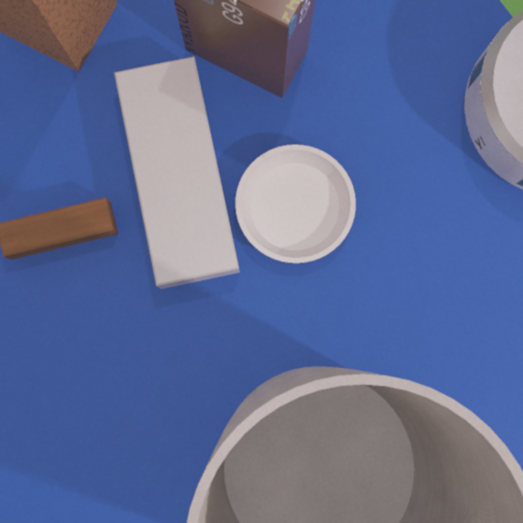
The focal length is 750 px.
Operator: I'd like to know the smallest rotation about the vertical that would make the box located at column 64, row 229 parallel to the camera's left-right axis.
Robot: 14 degrees
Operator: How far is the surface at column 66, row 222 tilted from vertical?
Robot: 90 degrees
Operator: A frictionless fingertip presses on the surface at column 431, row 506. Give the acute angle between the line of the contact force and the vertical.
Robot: 89 degrees
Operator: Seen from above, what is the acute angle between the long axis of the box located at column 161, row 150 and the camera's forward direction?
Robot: 14 degrees
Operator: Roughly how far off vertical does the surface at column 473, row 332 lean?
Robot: 90 degrees
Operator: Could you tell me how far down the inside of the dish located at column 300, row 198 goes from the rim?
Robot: 0.8 centimetres
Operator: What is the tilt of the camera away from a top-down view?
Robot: 7 degrees
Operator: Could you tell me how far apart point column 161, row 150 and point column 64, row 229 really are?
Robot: 5.6 centimetres
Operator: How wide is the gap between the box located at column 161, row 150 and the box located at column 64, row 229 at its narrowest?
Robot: 1.5 centimetres
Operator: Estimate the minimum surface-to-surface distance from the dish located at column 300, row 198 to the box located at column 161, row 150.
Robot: 0.4 centimetres
